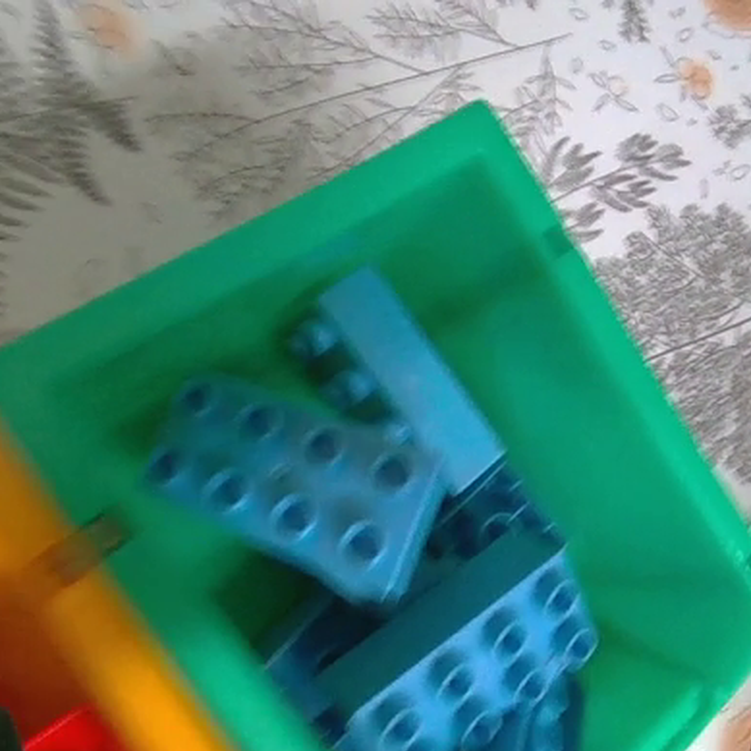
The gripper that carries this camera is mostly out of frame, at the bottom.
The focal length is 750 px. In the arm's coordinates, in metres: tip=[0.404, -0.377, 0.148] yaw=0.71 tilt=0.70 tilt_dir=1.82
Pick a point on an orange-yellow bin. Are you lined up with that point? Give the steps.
Orange-yellow bin: pixel (143, 667)
Going straight down, the gripper lands at: (299, 696)
Error right in the image ≈ -0.027 m
Error up in the image ≈ 0.007 m
Image right, in the arm's axes = (cos(yaw), sin(yaw)) = (cos(0.71), sin(0.71)) = (0.758, 0.652)
Image up, in the arm's axes = (-sin(yaw), cos(yaw)) = (-0.652, 0.758)
Move = error right · image right + error up · image up = -0.027 · (0.758, 0.652) + 0.007 · (-0.652, 0.758) = (-0.025, -0.012) m
New position = tip + move = (0.404, -0.377) + (-0.025, -0.012) = (0.379, -0.389) m
Distance to move = √((-0.025)² + (-0.012)²) = 0.028 m
Lined up (within 0.02 m)? 0.028 ≥ 0.02, so no
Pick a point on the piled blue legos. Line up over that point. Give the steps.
Piled blue legos: pixel (329, 485)
Going straight down, the gripper lands at: (299, 696)
Error right in the image ≈ 0.014 m
Error up in the image ≈ 0.043 m
Image right, in the arm's axes = (cos(yaw), sin(yaw)) = (cos(0.71), sin(0.71)) = (0.758, 0.652)
Image up, in the arm's axes = (-sin(yaw), cos(yaw)) = (-0.652, 0.758)
Move = error right · image right + error up · image up = 0.014 · (0.758, 0.652) + 0.043 · (-0.652, 0.758) = (-0.017, 0.042) m
New position = tip + move = (0.404, -0.377) + (-0.017, 0.042) = (0.387, -0.335) m
Distance to move = √((-0.017)² + 0.042²) = 0.045 m
Lined up before moving (within 0.02 m)? 0.045 ≥ 0.02, so no
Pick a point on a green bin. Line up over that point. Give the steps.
Green bin: pixel (674, 466)
Going straight down, the gripper lands at: (299, 696)
Error right in the image ≈ 0.088 m
Error up in the image ≈ 0.046 m
Image right, in the arm's axes = (cos(yaw), sin(yaw)) = (cos(0.71), sin(0.71)) = (0.758, 0.652)
Image up, in the arm's axes = (-sin(yaw), cos(yaw)) = (-0.652, 0.758)
Move = error right · image right + error up · image up = 0.088 · (0.758, 0.652) + 0.046 · (-0.652, 0.758) = (0.037, 0.092) m
New position = tip + move = (0.404, -0.377) + (0.037, 0.092) = (0.441, -0.285) m
Distance to move = √(0.037² + 0.092²) = 0.099 m
Lined up before moving (within 0.02 m)? 0.099 ≥ 0.02, so no
